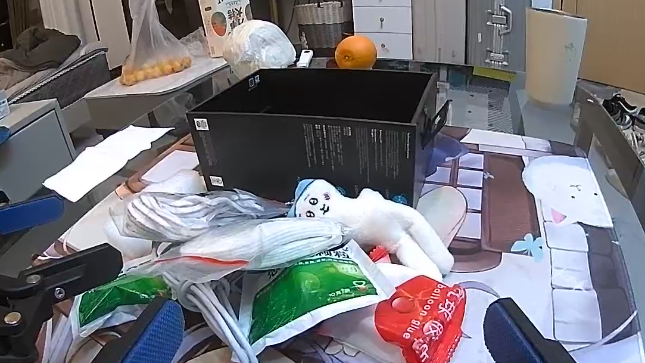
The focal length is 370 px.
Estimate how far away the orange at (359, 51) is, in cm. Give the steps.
True size ~ 6.5 cm
Endpoints: (334, 51), (376, 52)
Size in pixels = sqrt((376 - 334)**2 + (52 - 51)**2) = 42 px
Distance = focal length * true size / size in pixels = 370 * 6.5 / 42 = 57.3 cm
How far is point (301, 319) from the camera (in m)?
0.15
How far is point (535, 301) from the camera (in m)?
0.18
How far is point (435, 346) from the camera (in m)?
0.15
